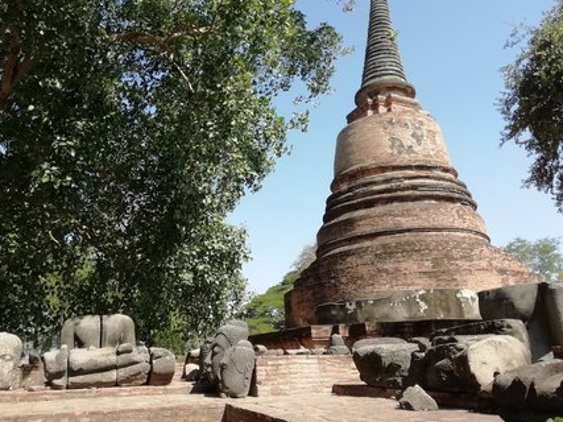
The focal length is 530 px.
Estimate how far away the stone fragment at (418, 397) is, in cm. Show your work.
Opposite edges: (398, 404), (437, 404)
True size ≈ 33.8 cm
Size in pixels = 437 - 398 = 39 px
Distance = focal length × true size / size in pixels = 530 × 33.8 / 39 = 459.3 cm
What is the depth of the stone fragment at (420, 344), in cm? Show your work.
Opposite edges: (407, 341), (431, 341)
True size ≈ 27.6 cm
Size in pixels = 431 - 407 = 24 px
Distance = focal length × true size / size in pixels = 530 × 27.6 / 24 = 609.5 cm
